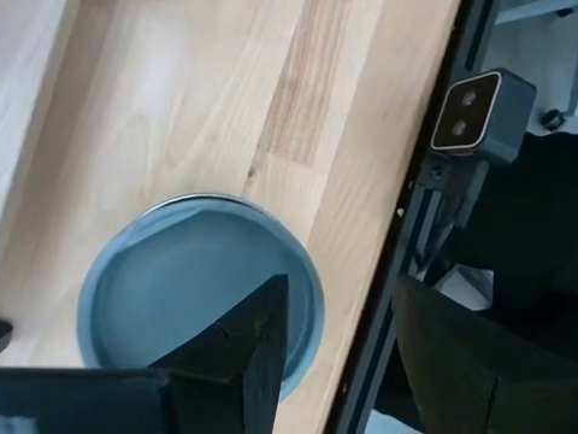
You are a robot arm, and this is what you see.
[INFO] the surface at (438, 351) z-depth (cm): 8
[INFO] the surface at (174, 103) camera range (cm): 22
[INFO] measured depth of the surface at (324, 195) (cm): 24
